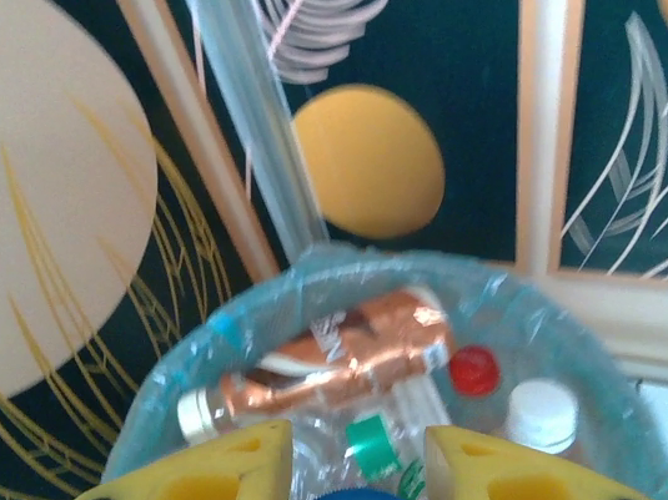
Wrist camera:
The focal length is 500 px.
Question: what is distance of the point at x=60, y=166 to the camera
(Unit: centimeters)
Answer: I'd estimate 32.4 cm.

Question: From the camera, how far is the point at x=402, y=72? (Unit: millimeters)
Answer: It's about 426 mm away.

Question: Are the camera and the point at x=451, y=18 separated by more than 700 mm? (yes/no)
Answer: No.

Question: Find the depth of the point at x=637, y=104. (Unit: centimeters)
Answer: Depth: 37.1 cm.

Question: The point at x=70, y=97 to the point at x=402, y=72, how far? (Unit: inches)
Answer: Best guess: 10.1 in.

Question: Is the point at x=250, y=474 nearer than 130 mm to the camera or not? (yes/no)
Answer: Yes.

